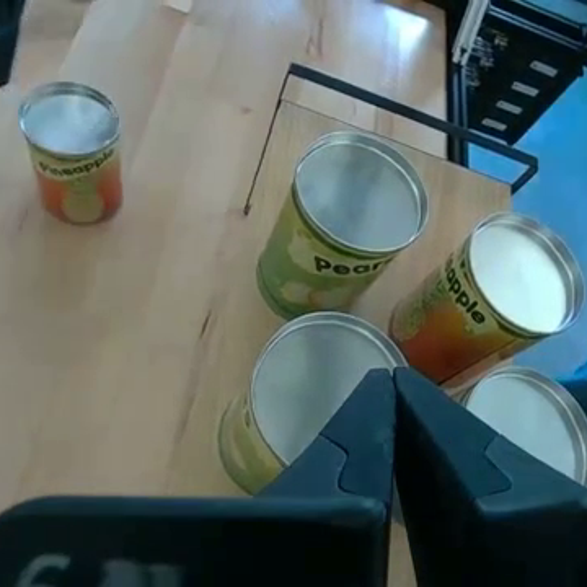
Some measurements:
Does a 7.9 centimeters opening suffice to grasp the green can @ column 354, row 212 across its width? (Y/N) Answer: Y.
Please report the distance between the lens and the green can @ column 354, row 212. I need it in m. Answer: Roughly 0.25 meters.
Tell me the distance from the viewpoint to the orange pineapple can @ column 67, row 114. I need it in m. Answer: The orange pineapple can @ column 67, row 114 sits about 0.38 meters away.
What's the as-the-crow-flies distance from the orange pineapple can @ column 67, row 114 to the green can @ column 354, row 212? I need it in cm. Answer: approx 26 centimeters
